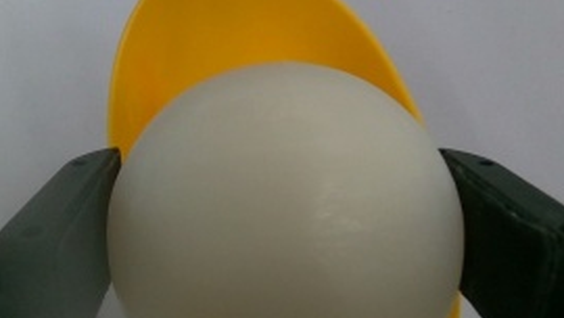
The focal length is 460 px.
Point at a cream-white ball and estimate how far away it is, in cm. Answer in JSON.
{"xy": [285, 214], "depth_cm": 7.1}
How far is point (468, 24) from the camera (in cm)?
16.5
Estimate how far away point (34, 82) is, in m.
0.169
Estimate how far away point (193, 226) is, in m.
0.073
